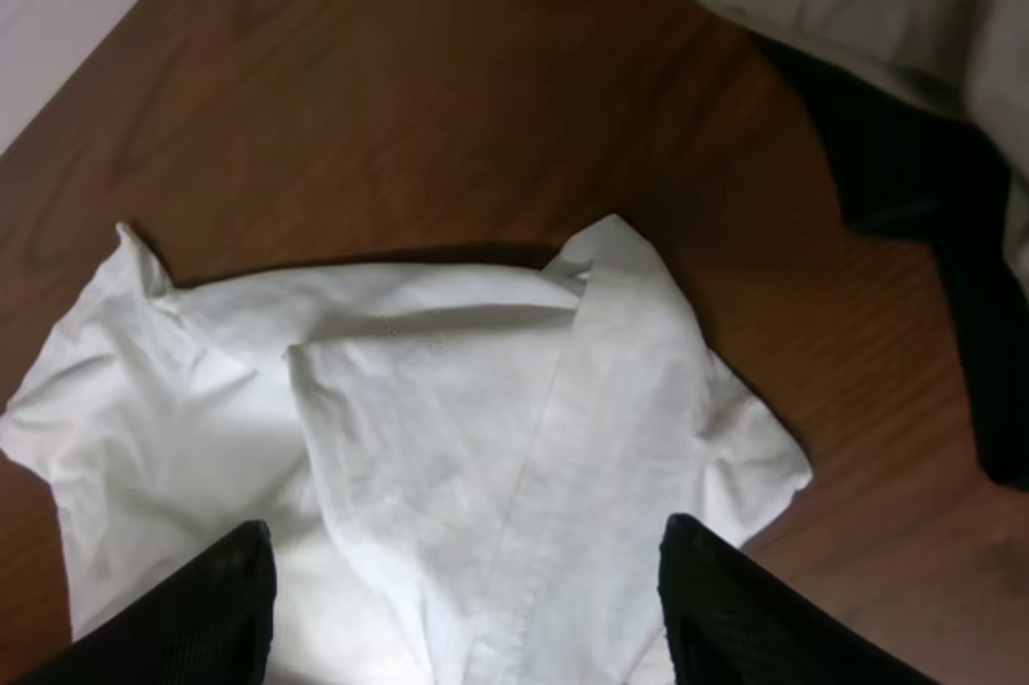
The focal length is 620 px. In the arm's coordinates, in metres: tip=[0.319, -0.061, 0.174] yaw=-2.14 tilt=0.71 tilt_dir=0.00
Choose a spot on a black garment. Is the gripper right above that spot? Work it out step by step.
Black garment: pixel (915, 163)
Spot straight below the gripper: (638, 488)
Error right in the image ≈ 0.101 m
Error up in the image ≈ 0.120 m
Image right, in the arm's axes = (cos(yaw), sin(yaw)) = (cos(-2.14), sin(-2.14)) = (-0.539, -0.842)
Image up, in the arm's axes = (-sin(yaw), cos(yaw)) = (0.842, -0.539)
Move = error right * image right + error up * image up = 0.101 * (-0.539, -0.842) + 0.120 * (0.842, -0.539) = (0.047, -0.150) m
Goal = tip + move = (0.319, -0.061) + (0.047, -0.150) = (0.366, -0.211) m
Length of the move = sqrt(0.047^2 + (-0.150)^2) = 0.157 m
Lined up (within 0.02 m)? 0.157 >= 0.02, so no
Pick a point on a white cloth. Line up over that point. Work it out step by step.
White cloth: pixel (464, 420)
Spot straight below the gripper: (638, 488)
Error right in the image ≈ -0.072 m
Error up in the image ≈ 0.027 m
Image right, in the arm's axes = (cos(yaw), sin(yaw)) = (cos(-2.14), sin(-2.14)) = (-0.539, -0.842)
Image up, in the arm's axes = (-sin(yaw), cos(yaw)) = (0.842, -0.539)
Move = error right * image right + error up * image up = -0.072 * (-0.539, -0.842) + 0.027 * (0.842, -0.539) = (0.062, 0.046) m
Goal = tip + move = (0.319, -0.061) + (0.062, 0.046) = (0.381, -0.015) m
Length of the move = sqrt(0.062^2 + 0.046^2) = 0.077 m
Lined up before the move (within 0.02 m)? 0.077 >= 0.02, so no
